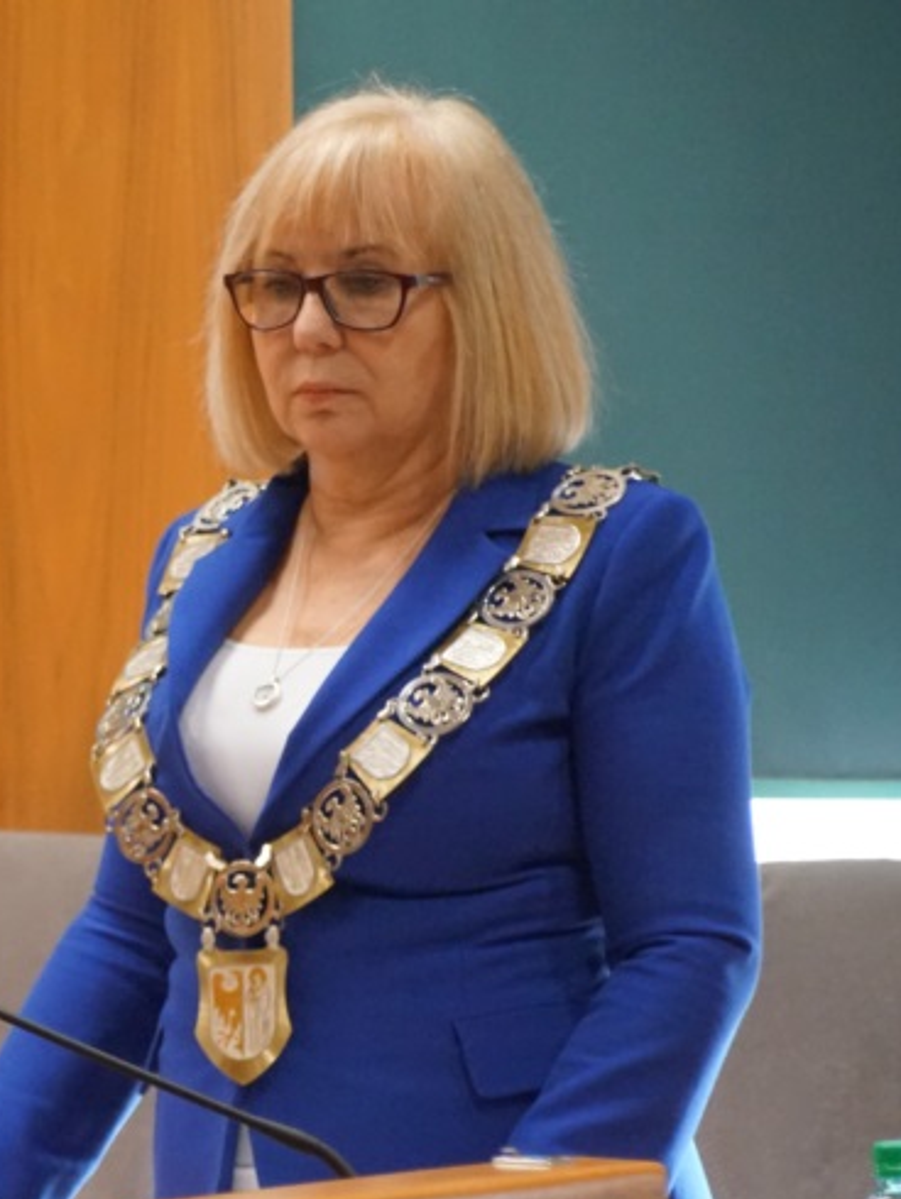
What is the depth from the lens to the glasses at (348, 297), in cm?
599.1
